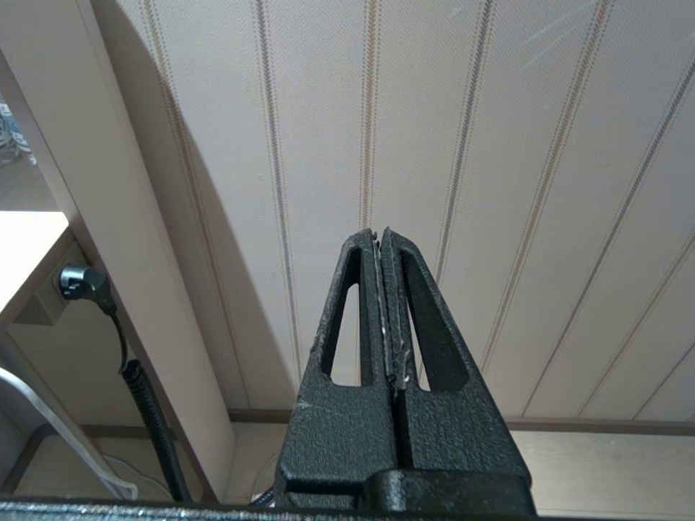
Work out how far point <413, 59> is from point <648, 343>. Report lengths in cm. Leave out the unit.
61.5
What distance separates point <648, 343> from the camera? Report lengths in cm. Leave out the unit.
77.4
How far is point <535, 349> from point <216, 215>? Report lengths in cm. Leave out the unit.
57.2
